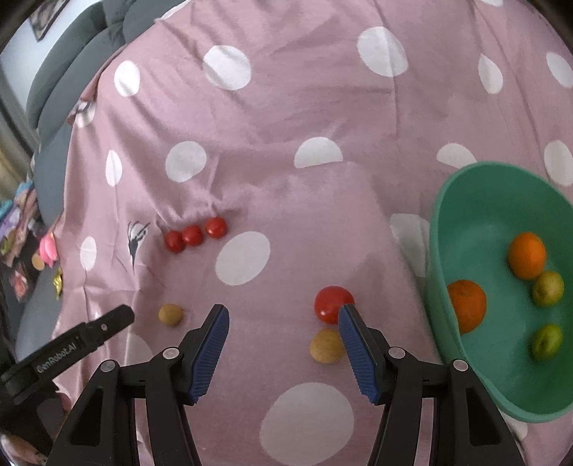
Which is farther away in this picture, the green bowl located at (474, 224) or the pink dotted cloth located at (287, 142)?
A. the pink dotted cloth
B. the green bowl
A

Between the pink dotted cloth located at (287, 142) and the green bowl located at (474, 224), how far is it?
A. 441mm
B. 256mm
B

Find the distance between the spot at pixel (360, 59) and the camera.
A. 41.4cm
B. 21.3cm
B

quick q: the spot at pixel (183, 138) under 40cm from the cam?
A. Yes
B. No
A

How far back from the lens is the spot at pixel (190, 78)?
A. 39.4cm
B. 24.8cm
B

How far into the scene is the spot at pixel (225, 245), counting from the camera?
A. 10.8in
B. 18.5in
A

